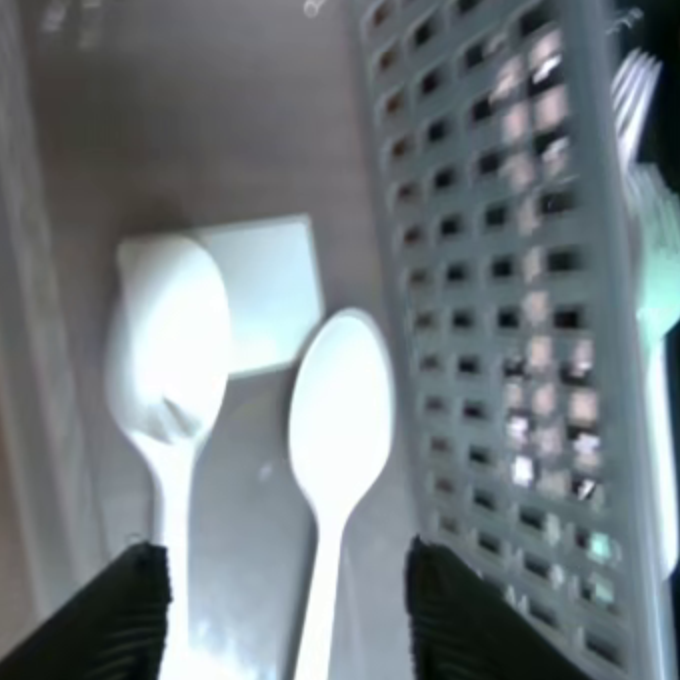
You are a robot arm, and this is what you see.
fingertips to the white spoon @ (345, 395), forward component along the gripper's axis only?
approximately 10.5 centimetres
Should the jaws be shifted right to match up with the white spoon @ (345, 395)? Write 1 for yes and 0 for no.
1
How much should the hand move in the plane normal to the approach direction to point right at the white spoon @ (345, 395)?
right by 2.1 centimetres, then down by 3.0 centimetres
